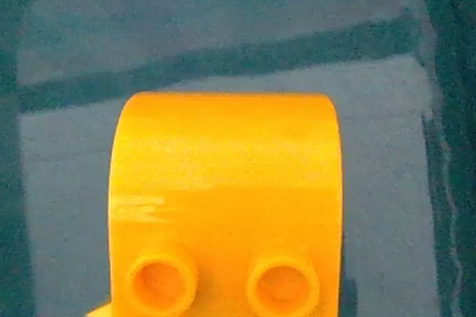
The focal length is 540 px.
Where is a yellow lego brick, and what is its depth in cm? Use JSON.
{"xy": [225, 197], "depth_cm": 7.2}
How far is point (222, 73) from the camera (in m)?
0.150
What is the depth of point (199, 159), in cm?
7.3
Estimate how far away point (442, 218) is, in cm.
14.3
